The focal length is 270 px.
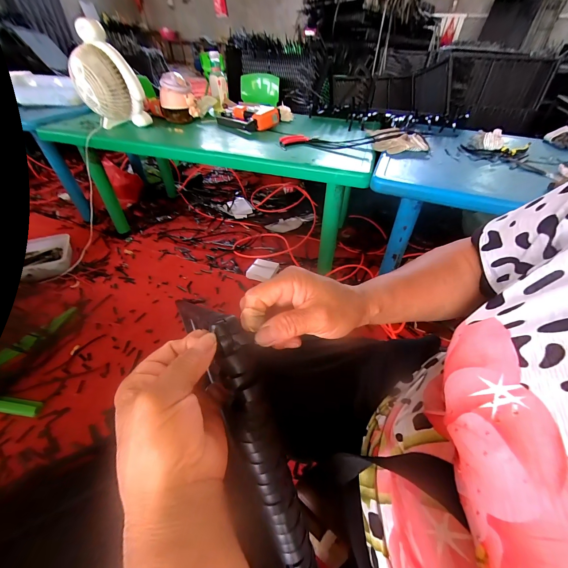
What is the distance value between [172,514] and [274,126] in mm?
1145

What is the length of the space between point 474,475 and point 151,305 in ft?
3.545

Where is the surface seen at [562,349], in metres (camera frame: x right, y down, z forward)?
(0.160, 0.038, 0.156)

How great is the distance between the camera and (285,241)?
4.380ft

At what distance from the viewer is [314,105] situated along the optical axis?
115.5 cm

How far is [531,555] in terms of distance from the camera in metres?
0.132

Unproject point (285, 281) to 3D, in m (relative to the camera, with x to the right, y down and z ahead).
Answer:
(0.001, -0.002, 0.215)

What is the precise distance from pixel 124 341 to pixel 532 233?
105.5 centimetres

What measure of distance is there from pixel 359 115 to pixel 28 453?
1523 mm

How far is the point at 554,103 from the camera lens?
1.803 m

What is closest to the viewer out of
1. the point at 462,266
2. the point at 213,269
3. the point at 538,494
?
the point at 538,494

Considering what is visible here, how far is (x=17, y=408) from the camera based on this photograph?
0.743 m

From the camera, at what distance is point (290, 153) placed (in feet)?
2.845

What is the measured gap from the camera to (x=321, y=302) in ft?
0.692

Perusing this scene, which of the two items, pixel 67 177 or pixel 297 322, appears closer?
pixel 297 322

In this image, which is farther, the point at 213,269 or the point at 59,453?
the point at 213,269

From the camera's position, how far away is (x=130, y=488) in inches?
5.28

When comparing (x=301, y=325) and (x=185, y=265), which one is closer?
(x=301, y=325)

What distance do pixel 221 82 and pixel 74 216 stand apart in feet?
3.493

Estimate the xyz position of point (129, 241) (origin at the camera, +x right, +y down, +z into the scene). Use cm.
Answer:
(-76.0, -21.0, 133.3)

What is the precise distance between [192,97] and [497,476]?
127.3 cm

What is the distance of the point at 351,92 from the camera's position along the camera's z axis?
71.56 inches

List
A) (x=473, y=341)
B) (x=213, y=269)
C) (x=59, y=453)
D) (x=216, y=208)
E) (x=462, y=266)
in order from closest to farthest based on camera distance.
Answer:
(x=473, y=341), (x=462, y=266), (x=59, y=453), (x=213, y=269), (x=216, y=208)
